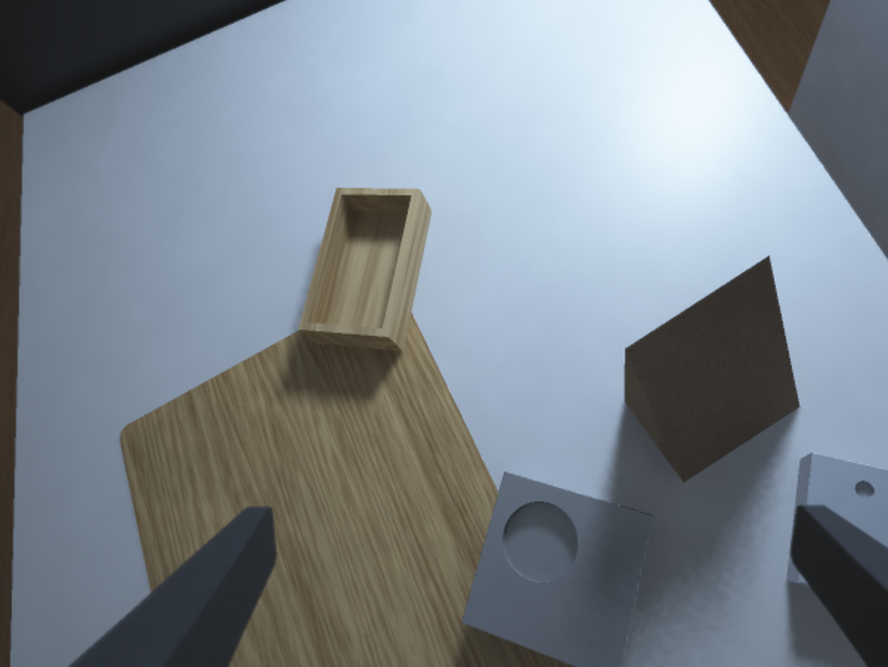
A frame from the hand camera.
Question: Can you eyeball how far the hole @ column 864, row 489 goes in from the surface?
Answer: 4 mm

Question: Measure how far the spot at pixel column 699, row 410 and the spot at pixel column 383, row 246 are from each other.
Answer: 224 mm

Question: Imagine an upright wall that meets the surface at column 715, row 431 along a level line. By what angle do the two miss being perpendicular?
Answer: 61 deg

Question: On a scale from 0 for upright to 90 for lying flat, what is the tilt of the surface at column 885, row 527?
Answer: 90 deg

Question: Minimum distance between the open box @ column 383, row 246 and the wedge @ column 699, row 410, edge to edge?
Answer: 137 mm

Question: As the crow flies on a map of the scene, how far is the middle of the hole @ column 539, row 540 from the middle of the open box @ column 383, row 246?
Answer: 197 mm

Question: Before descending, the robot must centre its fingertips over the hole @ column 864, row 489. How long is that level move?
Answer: 131 mm

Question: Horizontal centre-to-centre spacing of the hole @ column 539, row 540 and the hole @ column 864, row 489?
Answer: 152 mm

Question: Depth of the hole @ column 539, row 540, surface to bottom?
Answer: 9 mm

